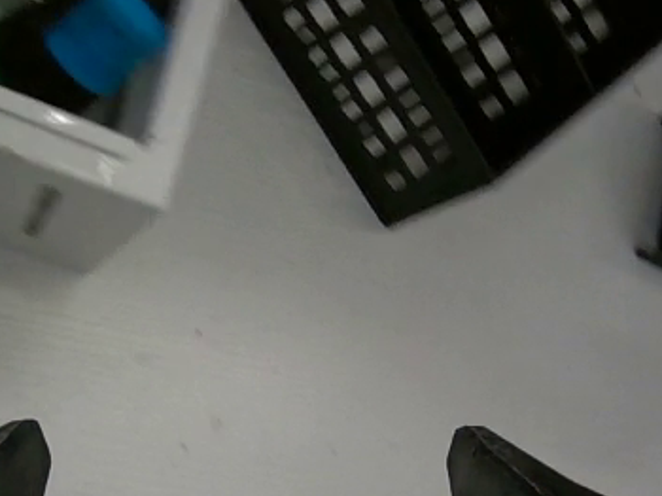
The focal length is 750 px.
Forward distance along the gripper's pointing direction, fingertips to the blue cap in mm? Use a full sentence.
The approach-axis offset between the TCP and the blue cap is 150 millimetres.
You're trying to reach the blue cap. Move left or right? Use a full sentence.
To center on the blue cap, the arm must translate left.
